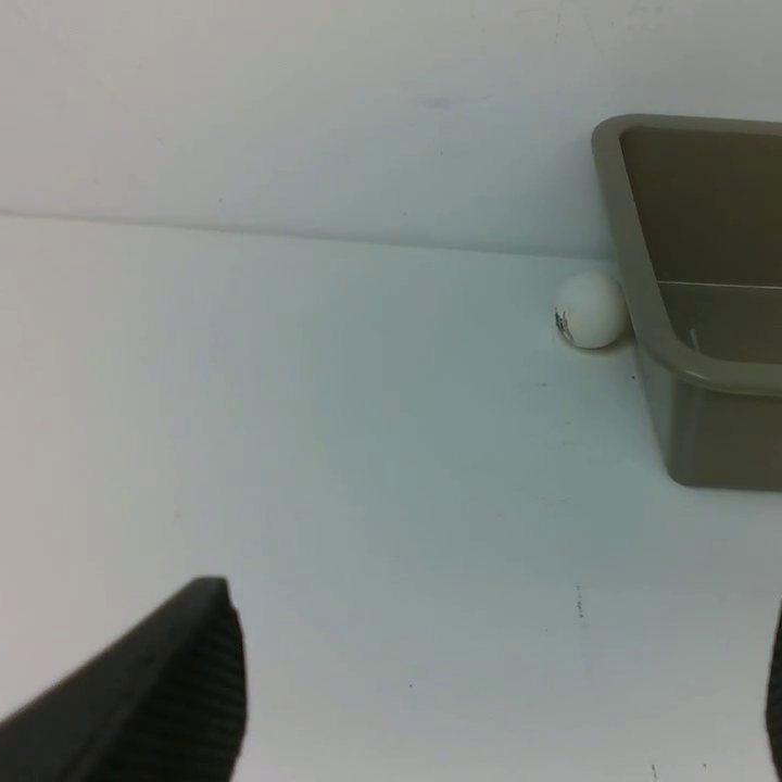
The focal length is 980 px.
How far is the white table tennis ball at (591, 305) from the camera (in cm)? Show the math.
Actual size ≈ 4.0 cm
Endpoints: (591, 273), (591, 349)
Size in the image = 349 - 273 = 76 px
Distance from the camera = focal length * actual size / size in the image = 980 * 4.0 / 76 = 51.6 cm
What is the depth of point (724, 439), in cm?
41.4
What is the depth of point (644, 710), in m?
0.363
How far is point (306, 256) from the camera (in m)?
0.568
